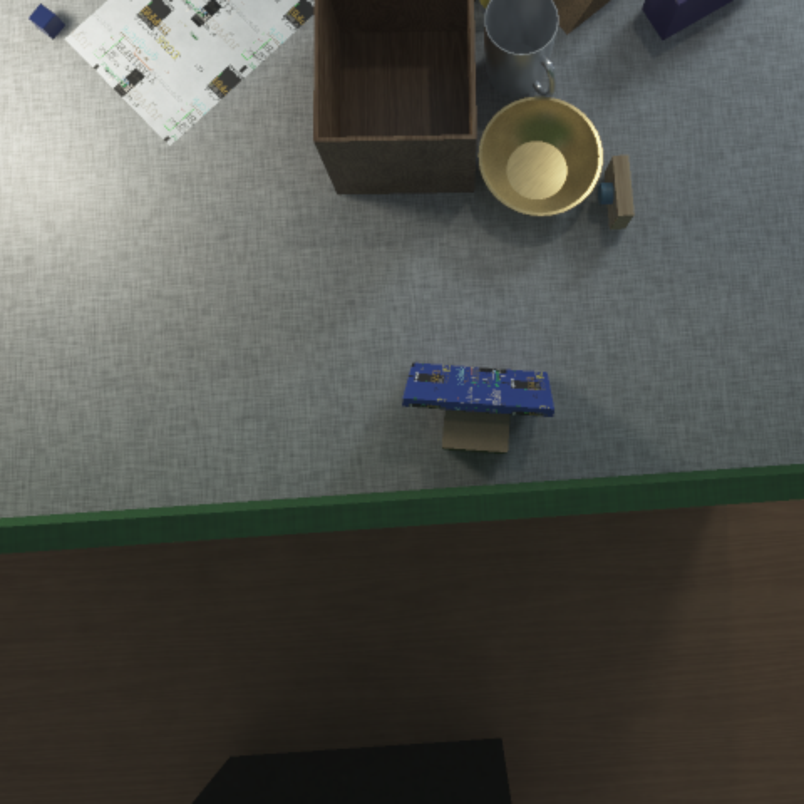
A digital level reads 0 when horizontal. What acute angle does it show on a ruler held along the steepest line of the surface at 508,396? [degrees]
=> 61
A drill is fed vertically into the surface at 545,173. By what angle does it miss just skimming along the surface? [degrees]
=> 90
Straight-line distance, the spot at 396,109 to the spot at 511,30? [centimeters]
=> 18.1
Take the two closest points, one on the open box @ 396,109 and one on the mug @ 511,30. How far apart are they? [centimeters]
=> 1.3
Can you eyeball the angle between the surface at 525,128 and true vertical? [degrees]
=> 43
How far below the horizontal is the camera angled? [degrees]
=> 83
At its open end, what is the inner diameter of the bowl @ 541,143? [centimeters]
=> 14.7
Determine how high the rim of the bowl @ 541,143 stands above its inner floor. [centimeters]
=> 4.5
